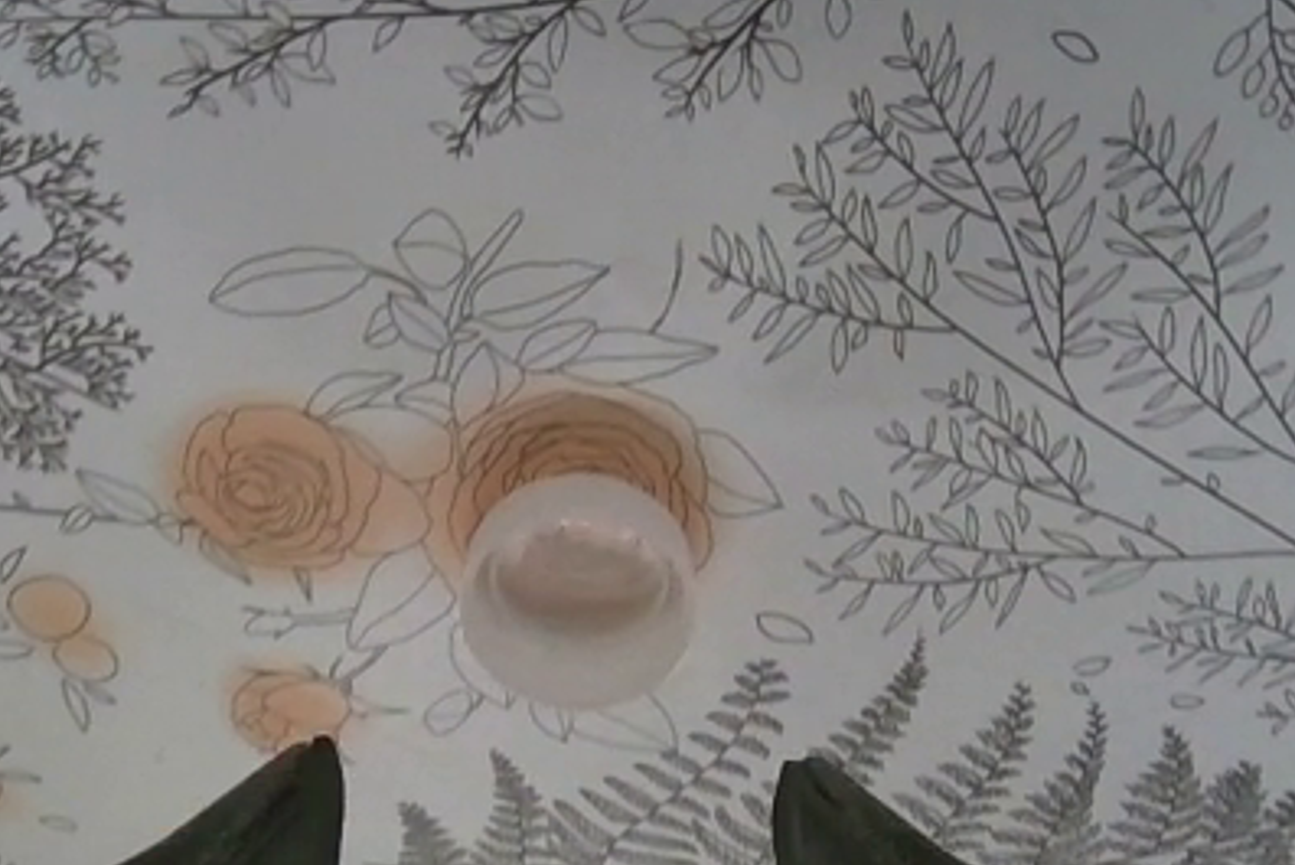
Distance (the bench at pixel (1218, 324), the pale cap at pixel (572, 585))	4 inches
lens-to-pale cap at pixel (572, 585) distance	7 inches
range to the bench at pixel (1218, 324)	6 inches
